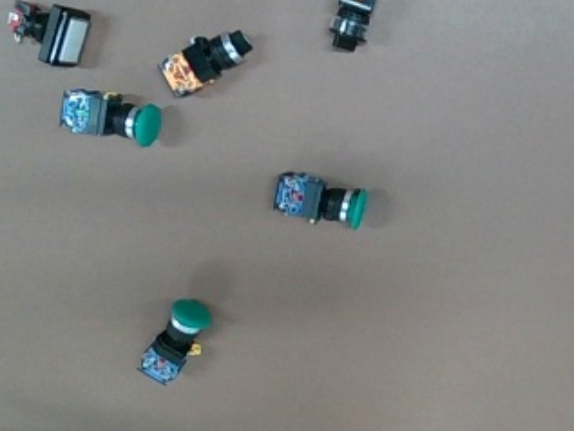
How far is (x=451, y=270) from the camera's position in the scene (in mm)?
641

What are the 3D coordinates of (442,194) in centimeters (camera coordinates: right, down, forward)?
(14.2, -1.9, 62.7)

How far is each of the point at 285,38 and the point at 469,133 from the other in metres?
0.183

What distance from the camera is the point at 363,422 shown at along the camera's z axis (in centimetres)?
69.1

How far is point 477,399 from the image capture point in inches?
26.15

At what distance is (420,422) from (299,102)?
0.331 meters

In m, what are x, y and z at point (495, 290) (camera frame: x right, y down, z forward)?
(0.194, 0.071, 0.637)

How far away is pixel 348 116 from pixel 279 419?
12.06 inches

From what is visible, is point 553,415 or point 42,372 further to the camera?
point 42,372

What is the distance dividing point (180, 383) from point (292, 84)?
313mm

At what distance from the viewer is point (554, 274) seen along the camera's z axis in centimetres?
62.3

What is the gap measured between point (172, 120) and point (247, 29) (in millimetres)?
107

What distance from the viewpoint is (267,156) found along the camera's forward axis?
0.649m

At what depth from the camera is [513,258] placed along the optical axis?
2.058 ft

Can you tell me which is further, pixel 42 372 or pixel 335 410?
pixel 42 372

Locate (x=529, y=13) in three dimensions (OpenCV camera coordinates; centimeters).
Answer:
(20.9, -17.5, 57.8)

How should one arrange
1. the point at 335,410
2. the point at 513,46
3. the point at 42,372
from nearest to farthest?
1. the point at 513,46
2. the point at 335,410
3. the point at 42,372

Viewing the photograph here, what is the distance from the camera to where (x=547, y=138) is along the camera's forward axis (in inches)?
23.52

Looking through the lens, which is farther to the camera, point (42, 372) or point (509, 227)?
point (42, 372)

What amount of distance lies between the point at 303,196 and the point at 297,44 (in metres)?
0.134

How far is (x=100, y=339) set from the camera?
0.721 metres

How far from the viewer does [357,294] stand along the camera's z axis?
2.174ft

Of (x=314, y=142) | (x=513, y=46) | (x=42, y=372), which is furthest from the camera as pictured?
(x=42, y=372)
